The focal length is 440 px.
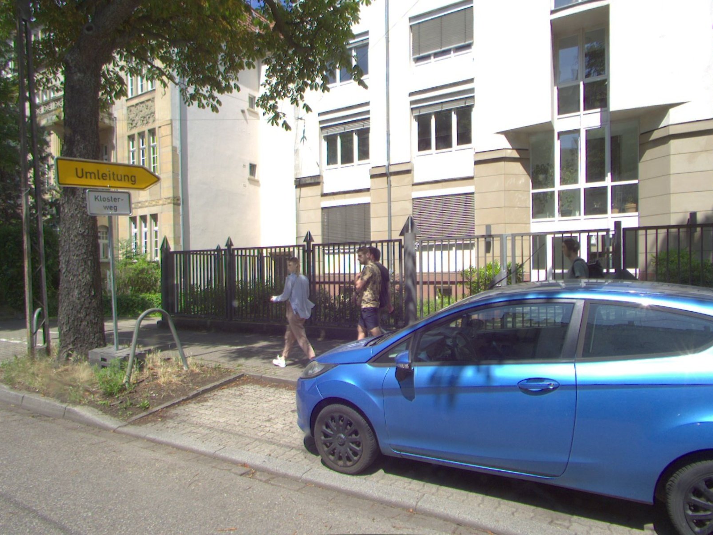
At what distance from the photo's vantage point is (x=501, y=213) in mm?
13312

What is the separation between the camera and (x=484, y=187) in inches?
535

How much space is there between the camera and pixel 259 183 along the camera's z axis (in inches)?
1030

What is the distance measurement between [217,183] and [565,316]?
22776 millimetres

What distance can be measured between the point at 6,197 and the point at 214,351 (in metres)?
15.3

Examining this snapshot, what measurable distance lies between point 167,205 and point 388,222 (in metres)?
12.0

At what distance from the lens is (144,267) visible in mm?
20841

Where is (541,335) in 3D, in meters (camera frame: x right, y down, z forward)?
(1.73, 0.61, 4.02)

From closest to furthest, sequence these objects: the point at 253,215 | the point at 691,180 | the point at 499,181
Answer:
1. the point at 691,180
2. the point at 499,181
3. the point at 253,215

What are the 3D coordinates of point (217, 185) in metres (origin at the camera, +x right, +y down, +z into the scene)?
(-7.33, -4.14, 23.44)

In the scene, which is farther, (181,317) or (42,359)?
(181,317)

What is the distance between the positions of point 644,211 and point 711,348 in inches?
444

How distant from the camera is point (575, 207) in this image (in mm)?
13953

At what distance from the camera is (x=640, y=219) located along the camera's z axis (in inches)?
470

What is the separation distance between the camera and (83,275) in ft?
22.2

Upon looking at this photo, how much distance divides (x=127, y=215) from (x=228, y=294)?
15.9 ft

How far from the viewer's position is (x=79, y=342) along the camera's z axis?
6.77 meters

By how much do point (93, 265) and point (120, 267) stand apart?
1535 cm

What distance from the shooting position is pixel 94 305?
22.4 ft

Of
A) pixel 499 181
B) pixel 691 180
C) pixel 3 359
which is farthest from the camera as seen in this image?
pixel 499 181

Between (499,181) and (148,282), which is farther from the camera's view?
(148,282)

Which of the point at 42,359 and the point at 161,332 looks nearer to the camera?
the point at 42,359

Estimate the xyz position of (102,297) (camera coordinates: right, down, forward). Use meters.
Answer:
(-3.98, 0.46, 6.97)
